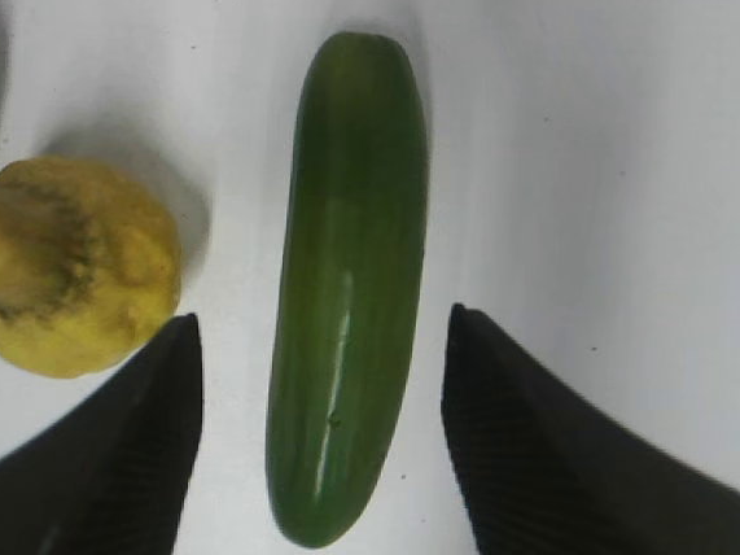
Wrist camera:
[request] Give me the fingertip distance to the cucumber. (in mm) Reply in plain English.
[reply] The fingertips are 76 millimetres from the cucumber.
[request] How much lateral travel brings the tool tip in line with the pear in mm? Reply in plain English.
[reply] Around 71 millimetres to the left.
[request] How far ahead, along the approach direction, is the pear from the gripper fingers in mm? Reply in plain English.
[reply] 57 millimetres ahead.
